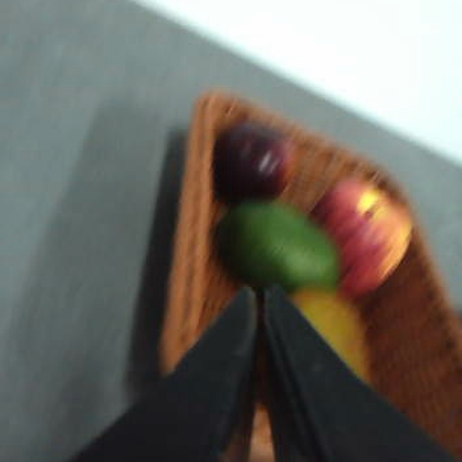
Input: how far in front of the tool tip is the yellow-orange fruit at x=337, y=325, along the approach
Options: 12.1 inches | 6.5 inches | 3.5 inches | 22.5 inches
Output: 6.5 inches
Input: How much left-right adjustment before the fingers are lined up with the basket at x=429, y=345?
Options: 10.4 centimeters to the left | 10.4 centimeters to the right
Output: 10.4 centimeters to the right
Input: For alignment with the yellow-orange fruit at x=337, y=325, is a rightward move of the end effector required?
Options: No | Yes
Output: Yes
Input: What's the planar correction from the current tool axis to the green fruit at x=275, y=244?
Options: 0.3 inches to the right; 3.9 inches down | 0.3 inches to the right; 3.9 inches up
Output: 0.3 inches to the right; 3.9 inches down
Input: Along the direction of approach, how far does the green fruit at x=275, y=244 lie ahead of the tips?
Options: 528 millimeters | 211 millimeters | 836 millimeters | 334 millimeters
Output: 211 millimeters
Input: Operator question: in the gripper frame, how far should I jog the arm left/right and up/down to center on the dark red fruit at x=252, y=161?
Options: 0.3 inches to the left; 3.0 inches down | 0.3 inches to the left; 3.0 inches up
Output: 0.3 inches to the left; 3.0 inches down
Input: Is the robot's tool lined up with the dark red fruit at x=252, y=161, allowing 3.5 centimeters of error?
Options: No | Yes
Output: No
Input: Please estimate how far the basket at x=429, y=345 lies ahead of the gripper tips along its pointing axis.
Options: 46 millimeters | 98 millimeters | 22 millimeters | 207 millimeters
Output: 207 millimeters
